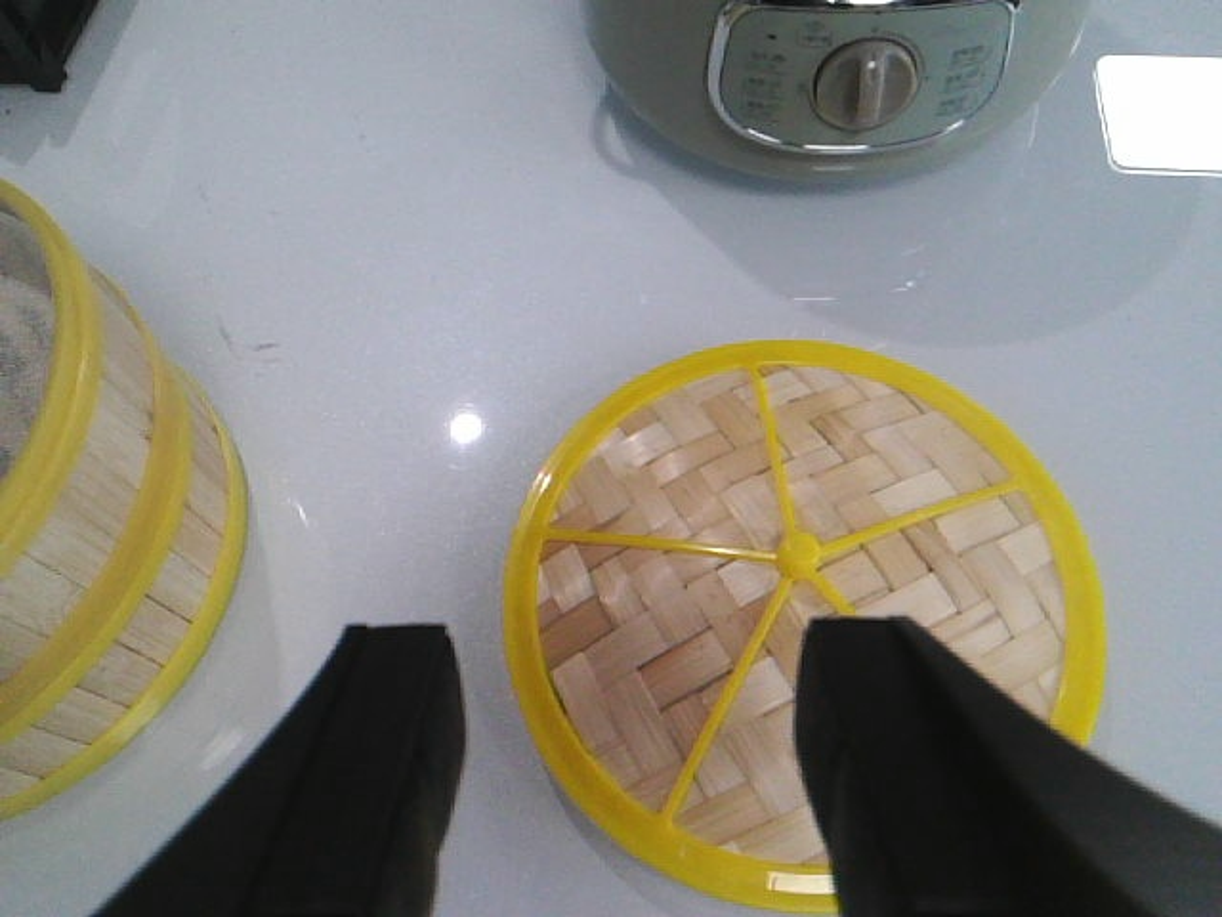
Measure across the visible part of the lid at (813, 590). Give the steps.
Real size: about 22.2 cm
Edge pixels: (550, 768), (1024, 449)
Size in pixels = sqrt((1024 - 550)^2 + (768 - 449)^2) = 571 px
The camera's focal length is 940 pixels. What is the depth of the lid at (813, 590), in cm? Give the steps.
Depth = focal length * real size / size in pixels = 940 * 22.2 / 571 = 36.5 cm
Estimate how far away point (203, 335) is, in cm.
45.2
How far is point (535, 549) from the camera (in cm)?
36.9
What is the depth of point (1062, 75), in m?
0.502
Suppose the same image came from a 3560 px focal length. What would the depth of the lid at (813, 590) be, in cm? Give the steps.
Depth = focal length * real size / size in pixels = 3560 * 22.2 / 571 = 138.4 cm
